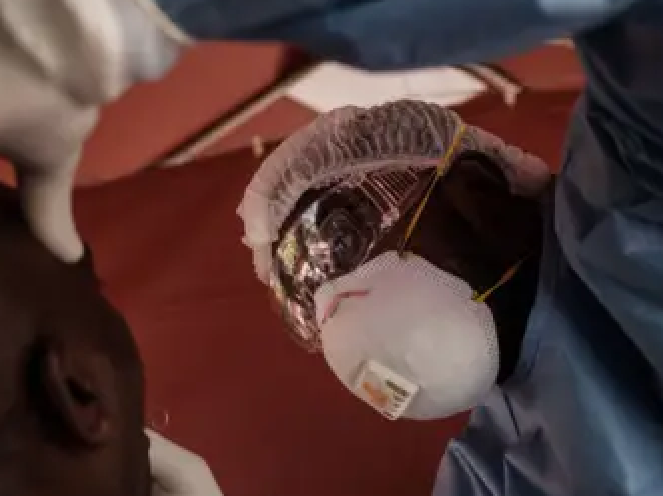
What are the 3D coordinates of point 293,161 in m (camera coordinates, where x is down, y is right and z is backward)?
(-0.08, -0.03, -1.15)

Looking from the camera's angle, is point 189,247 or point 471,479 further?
point 189,247

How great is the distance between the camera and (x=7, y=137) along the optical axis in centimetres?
59

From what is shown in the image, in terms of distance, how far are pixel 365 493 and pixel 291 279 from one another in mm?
429

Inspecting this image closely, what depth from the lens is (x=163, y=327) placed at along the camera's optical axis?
1.61 metres

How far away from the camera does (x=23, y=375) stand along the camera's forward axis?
65 cm

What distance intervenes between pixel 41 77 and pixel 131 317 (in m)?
1.08

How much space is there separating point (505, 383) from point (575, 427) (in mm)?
112

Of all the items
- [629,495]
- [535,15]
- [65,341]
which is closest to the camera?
[535,15]

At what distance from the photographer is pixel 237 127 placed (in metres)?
1.55

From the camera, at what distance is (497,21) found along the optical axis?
560 mm

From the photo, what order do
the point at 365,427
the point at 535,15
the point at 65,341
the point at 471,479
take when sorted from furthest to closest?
the point at 365,427, the point at 471,479, the point at 65,341, the point at 535,15

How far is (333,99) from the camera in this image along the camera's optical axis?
1.52m

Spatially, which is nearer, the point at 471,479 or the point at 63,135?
the point at 63,135

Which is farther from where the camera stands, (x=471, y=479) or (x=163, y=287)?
(x=163, y=287)

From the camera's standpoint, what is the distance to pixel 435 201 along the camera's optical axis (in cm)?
107

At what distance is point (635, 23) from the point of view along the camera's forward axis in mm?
674

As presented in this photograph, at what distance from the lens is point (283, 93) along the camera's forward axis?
4.91ft

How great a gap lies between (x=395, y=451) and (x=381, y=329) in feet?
1.65

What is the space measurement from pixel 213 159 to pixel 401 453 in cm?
42

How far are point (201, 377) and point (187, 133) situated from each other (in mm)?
290

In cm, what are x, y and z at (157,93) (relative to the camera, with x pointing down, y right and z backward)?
(-17, -19, -145)

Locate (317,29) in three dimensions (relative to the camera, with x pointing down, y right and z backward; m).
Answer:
(-0.09, -0.01, -0.56)
